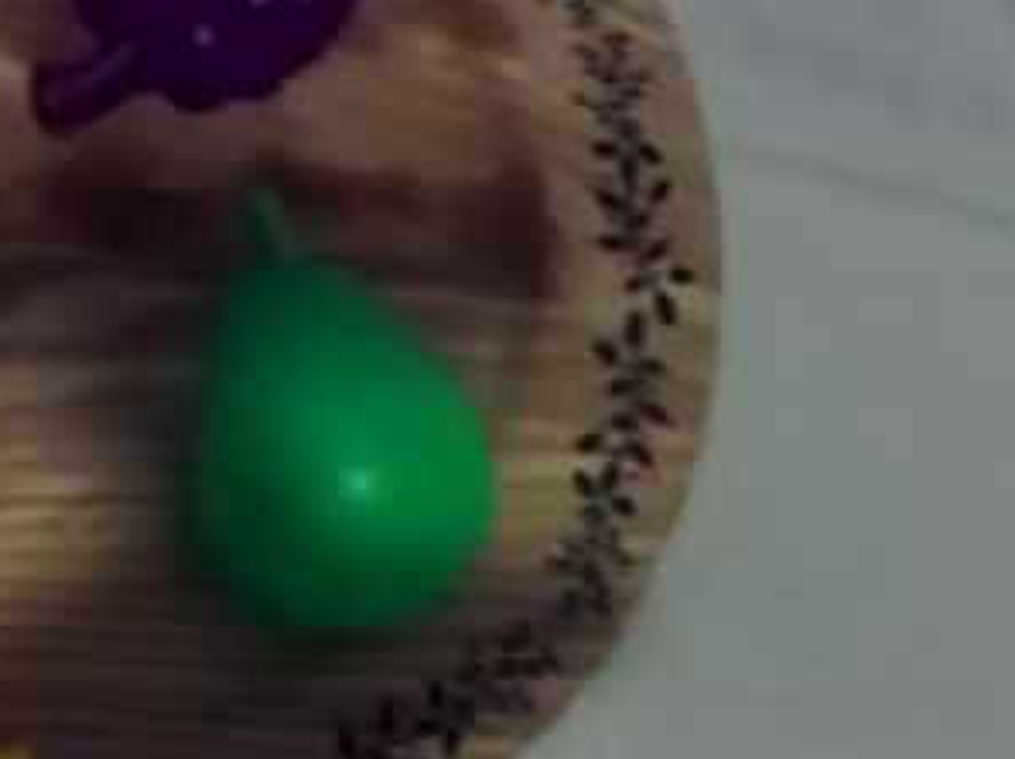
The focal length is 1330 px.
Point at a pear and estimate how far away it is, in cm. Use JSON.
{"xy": [333, 480], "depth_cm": 24.4}
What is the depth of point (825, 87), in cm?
34.4
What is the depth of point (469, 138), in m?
0.301
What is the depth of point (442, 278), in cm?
30.2
